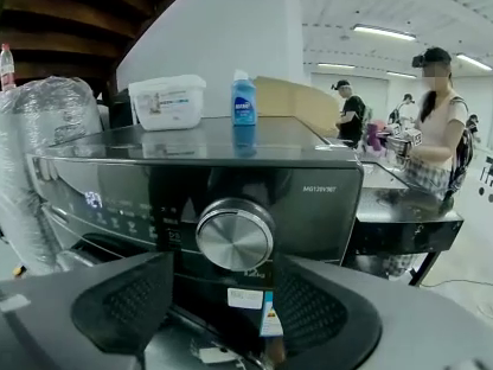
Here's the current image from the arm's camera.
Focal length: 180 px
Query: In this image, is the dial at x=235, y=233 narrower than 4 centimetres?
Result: Nope
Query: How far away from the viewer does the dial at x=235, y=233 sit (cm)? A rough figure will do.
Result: 13 centimetres
